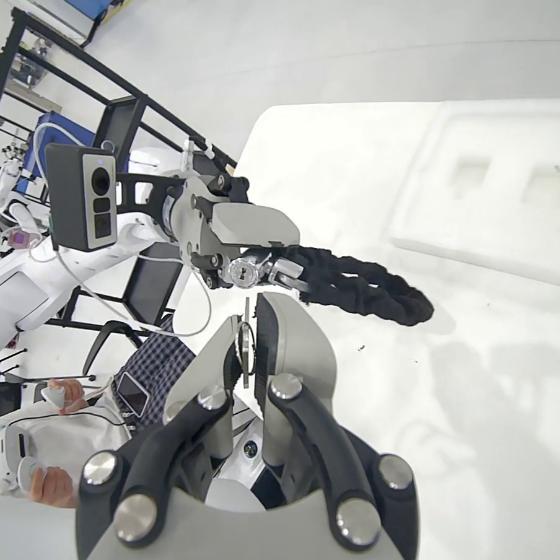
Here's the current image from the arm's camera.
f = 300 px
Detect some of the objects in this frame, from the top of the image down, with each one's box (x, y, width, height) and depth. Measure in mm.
black metal frame: [46, 259, 136, 79]; 1011 mm
smartphone: [117, 372, 33, 46]; 892 mm

